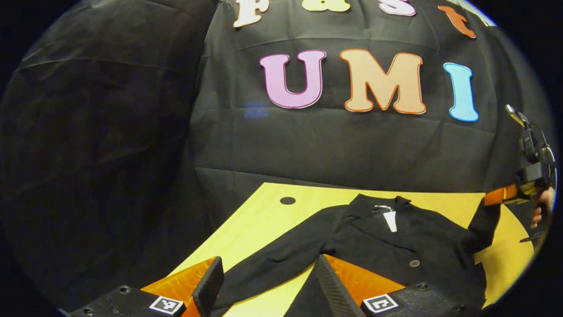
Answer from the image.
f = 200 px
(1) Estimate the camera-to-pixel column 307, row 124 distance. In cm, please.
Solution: 75.9
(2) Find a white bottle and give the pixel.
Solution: not found
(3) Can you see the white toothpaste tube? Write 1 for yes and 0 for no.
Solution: 0
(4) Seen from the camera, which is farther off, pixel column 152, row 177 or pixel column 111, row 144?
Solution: pixel column 152, row 177
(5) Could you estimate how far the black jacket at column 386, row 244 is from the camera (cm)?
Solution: 31.0
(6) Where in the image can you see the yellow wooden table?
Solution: column 260, row 221
